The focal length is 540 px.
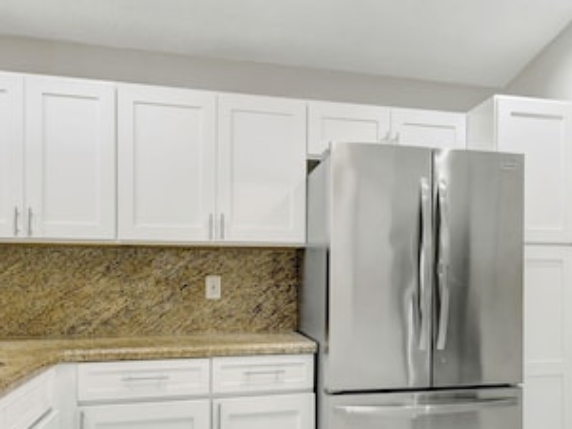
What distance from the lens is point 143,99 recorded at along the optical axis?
282 centimetres

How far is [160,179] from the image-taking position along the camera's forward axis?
9.19 feet

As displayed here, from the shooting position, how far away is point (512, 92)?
3480 mm

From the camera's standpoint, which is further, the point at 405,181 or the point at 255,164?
the point at 255,164

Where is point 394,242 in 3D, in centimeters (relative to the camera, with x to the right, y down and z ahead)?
(48, 13, 236)

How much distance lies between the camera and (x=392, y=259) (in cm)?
235

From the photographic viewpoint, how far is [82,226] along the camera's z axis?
2715 millimetres

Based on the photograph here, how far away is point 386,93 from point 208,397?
2099 mm

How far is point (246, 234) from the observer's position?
2.84m

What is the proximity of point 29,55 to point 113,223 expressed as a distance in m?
1.05

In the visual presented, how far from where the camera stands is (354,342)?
90.4 inches

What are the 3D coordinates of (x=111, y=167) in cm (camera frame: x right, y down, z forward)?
(-83, -21, 276)

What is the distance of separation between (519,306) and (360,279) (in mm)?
776

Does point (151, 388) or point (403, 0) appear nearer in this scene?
point (151, 388)

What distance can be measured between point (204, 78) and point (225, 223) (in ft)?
3.00

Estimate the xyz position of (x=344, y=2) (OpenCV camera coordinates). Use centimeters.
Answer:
(31, -106, 286)

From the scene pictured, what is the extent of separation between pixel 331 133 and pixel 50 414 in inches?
73.5

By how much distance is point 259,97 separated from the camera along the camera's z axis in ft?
9.50

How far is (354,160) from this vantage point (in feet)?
7.81

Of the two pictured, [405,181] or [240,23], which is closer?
[405,181]

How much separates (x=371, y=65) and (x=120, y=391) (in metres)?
2.27
